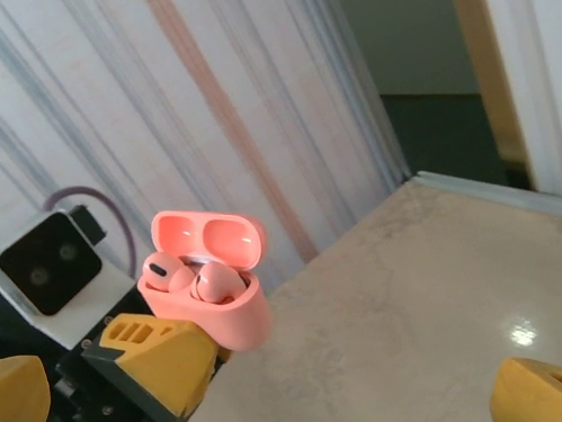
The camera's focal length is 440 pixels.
1. Does the spot at x=395, y=62 or the spot at x=60, y=197 sit farther from the camera?
The spot at x=395, y=62.
2. Could you estimate how far the spot at x=271, y=353 is from the camera?
67 cm.
3. which is deeper the spot at x=394, y=15 or the spot at x=206, y=81
The spot at x=394, y=15.
4. Is it the spot at x=100, y=322 or the spot at x=246, y=360 that's closer to the camera?
The spot at x=100, y=322.
